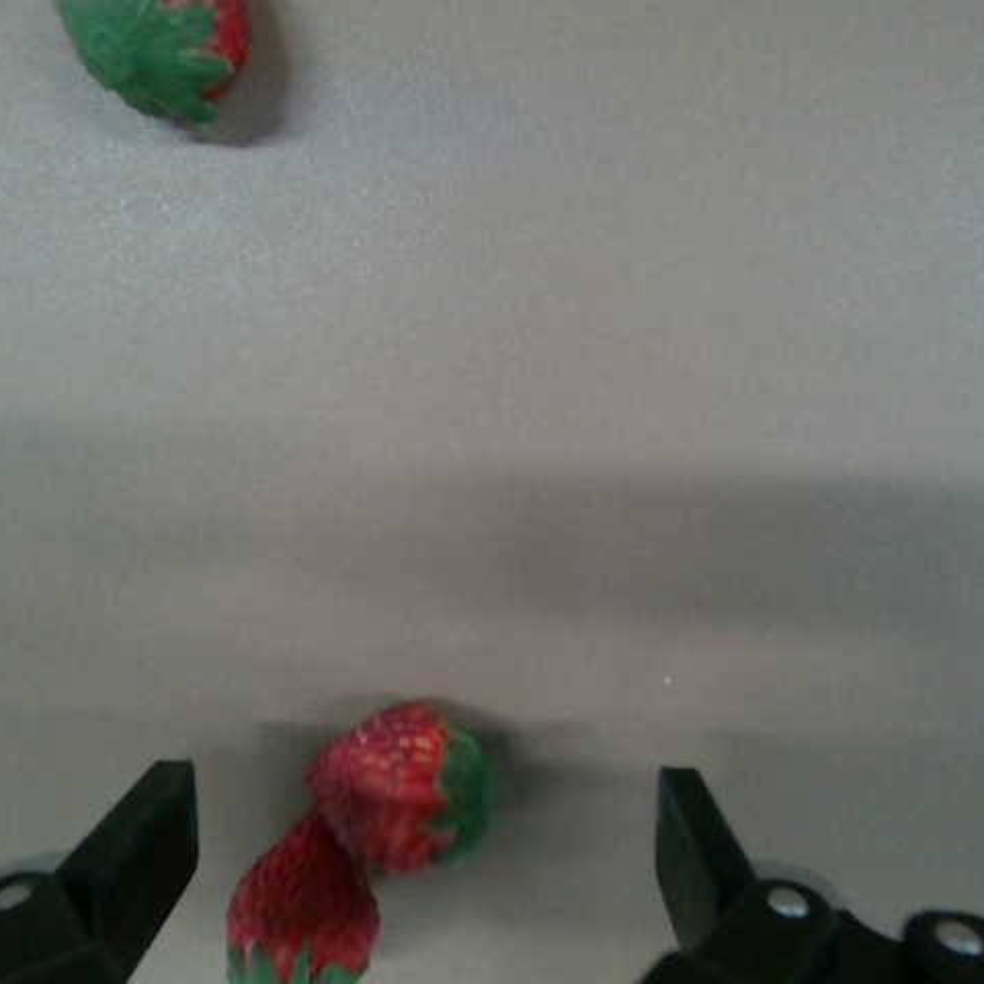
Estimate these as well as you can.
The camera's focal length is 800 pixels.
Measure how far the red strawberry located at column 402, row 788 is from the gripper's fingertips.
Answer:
0.9cm.
